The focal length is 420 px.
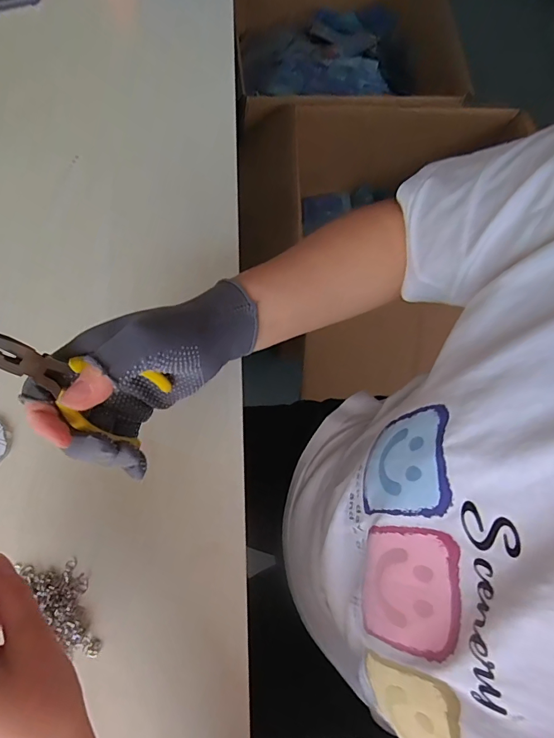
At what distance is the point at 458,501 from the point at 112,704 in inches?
10.96

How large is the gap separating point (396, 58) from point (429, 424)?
1398 millimetres

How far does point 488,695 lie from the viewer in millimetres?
184

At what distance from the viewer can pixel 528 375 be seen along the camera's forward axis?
21.4 cm

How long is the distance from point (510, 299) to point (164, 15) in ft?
1.875

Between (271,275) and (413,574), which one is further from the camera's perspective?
(271,275)

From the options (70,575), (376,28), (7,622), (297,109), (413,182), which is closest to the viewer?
(7,622)

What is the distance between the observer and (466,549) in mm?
217

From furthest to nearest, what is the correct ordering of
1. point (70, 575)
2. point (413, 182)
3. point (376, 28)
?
1. point (376, 28)
2. point (413, 182)
3. point (70, 575)

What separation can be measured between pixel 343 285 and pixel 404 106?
0.951 meters

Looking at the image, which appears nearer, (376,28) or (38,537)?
(38,537)

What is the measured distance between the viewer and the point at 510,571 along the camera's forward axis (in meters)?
0.200

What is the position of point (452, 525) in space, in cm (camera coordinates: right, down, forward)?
(8.9, 8.3, 22.3)

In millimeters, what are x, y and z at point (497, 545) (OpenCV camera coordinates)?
(104, 87, 209)

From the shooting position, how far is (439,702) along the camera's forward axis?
7.56 inches

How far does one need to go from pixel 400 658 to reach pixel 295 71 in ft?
4.434

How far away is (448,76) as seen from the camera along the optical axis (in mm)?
1285

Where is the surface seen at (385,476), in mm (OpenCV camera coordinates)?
(64, 68, 262)

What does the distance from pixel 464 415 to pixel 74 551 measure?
0.296m

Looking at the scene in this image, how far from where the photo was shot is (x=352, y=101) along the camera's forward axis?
3.546 feet

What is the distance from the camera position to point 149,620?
12.06 inches

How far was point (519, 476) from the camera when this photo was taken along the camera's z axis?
20.6cm

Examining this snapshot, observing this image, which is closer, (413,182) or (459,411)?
(459,411)
